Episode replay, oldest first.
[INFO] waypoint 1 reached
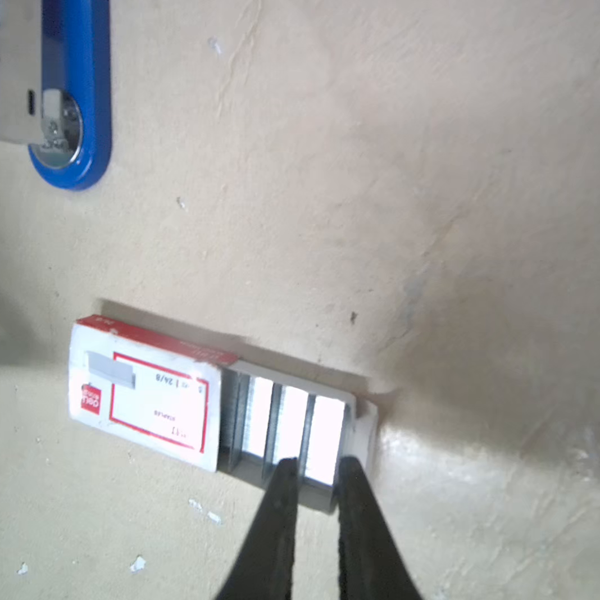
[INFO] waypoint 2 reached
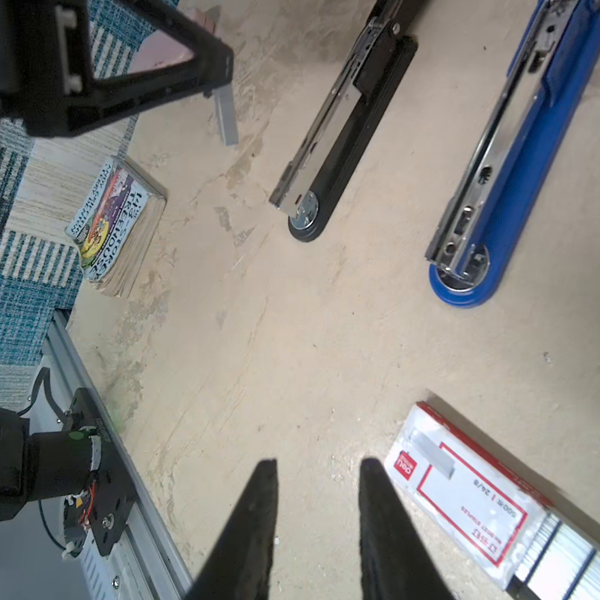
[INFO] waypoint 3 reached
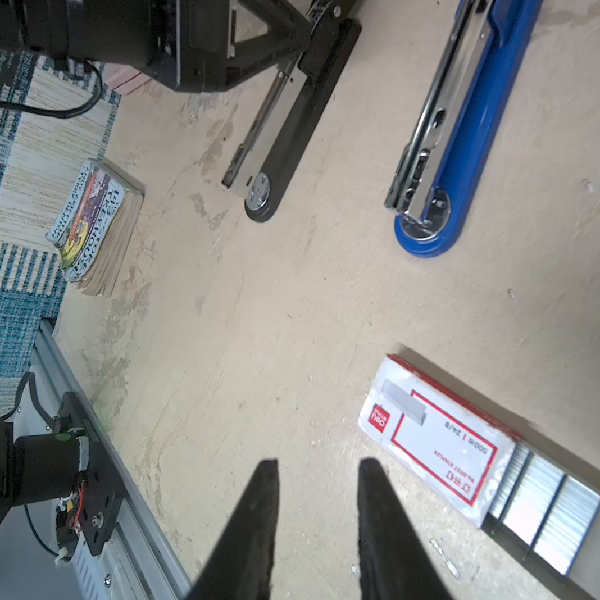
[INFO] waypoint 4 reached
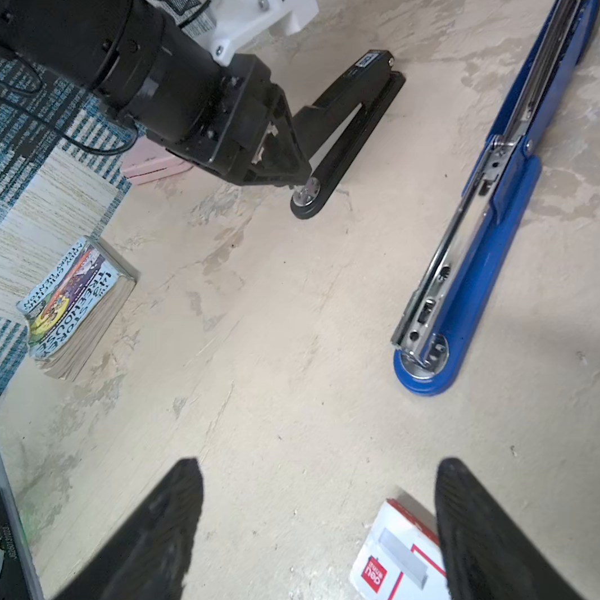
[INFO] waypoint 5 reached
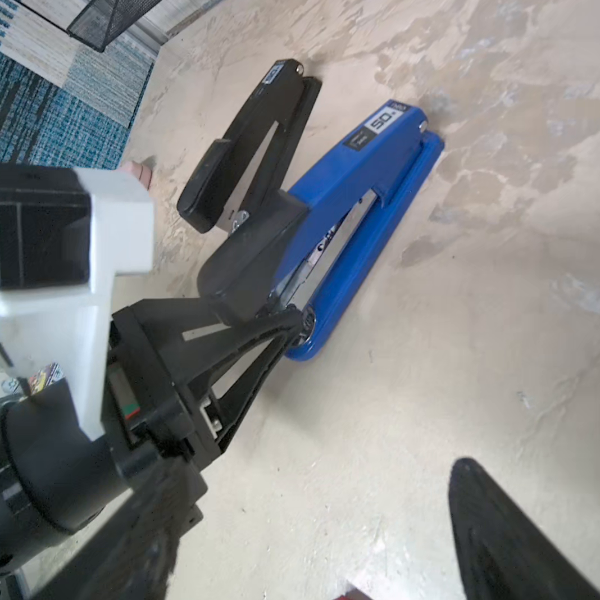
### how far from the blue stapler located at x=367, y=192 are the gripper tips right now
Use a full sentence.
Measured from the fingertips, the blue stapler located at x=367, y=192 is 15.1 centimetres away.

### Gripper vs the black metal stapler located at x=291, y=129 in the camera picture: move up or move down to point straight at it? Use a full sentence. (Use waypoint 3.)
To aim directly at the black metal stapler located at x=291, y=129, the end effector must shift, in its own camera frame, up.

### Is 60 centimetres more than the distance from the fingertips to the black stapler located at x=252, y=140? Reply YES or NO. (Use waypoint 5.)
YES

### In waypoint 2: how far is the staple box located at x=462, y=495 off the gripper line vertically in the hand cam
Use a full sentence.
In the wrist view, the vertical jog that puts the tool tip in line with the staple box located at x=462, y=495 is 8.0 centimetres down.

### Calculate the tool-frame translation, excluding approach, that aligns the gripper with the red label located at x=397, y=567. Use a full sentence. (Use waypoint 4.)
Aligning the claw with the red label located at x=397, y=567 in the end effector's frame takes 3.8 centimetres right and 10.7 centimetres down.

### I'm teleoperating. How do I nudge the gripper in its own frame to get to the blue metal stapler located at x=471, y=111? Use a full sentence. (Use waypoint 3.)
I can touch the blue metal stapler located at x=471, y=111 with my fingertips by moving 8.0 centimetres right, 6.8 centimetres up and 14.4 centimetres forward.

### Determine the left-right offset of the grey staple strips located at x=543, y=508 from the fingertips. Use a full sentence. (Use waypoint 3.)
Compared with the fingertips, the grey staple strips located at x=543, y=508 sit off to the side by 9.0 centimetres right.

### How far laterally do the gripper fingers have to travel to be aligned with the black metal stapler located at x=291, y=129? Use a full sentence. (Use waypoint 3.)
The lateral offset of the black metal stapler located at x=291, y=129 from the gripper fingertips is 1.7 centimetres left.

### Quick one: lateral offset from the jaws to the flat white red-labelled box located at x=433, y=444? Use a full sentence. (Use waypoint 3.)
I need to move sideways to line up with the flat white red-labelled box located at x=433, y=444, and the move is 5.5 centimetres right.

